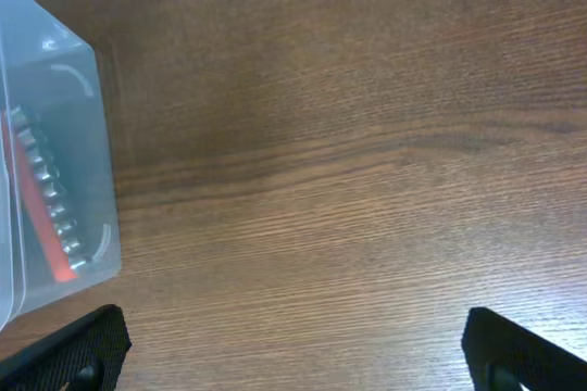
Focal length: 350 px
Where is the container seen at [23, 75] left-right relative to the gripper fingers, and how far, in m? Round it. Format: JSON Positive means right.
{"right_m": -0.20}
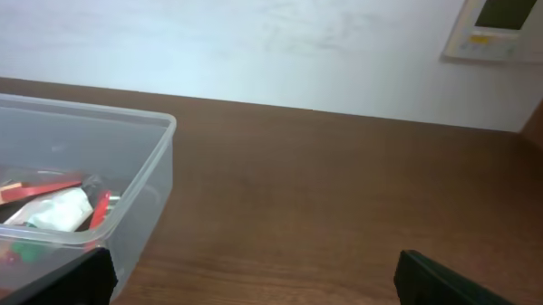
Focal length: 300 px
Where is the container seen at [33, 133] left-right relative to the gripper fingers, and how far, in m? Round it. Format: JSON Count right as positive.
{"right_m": -0.27}
